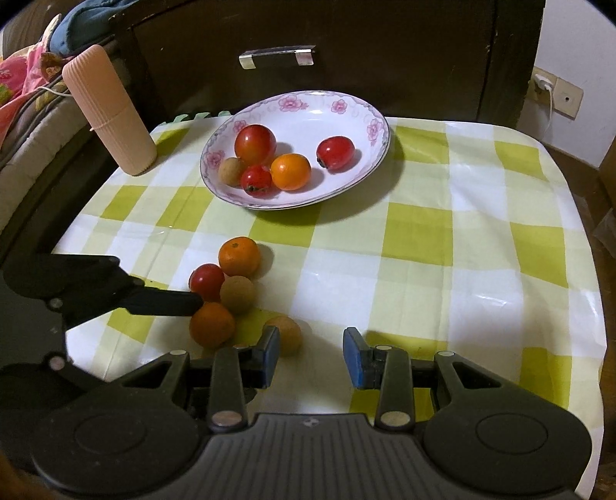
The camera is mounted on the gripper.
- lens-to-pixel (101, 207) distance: 30.7 cm
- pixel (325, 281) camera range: 21.4 cm
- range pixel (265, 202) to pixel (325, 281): 9.1 cm
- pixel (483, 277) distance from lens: 18.7 cm
